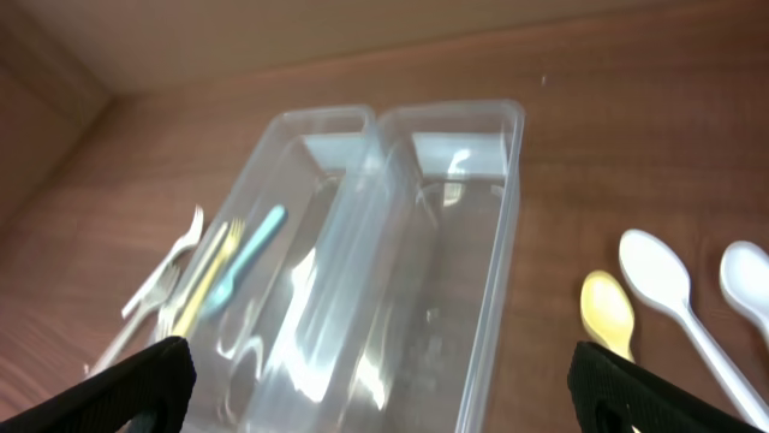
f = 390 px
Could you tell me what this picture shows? A clear plastic container with two compartments sits on a brown wood-look surface, with colourful plastic cutlery on its left and right and dark gripper fingers at the bottom edge.
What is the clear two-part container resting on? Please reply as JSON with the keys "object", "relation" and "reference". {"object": "clear two-part container", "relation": "on", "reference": "brown wood-look surface"}
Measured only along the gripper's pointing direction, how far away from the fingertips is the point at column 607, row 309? 16.3 cm
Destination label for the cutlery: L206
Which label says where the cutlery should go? Label L206
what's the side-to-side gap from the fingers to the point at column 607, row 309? right by 16.8 cm
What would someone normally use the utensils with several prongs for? They are normally used to pick up or spear food while eating.
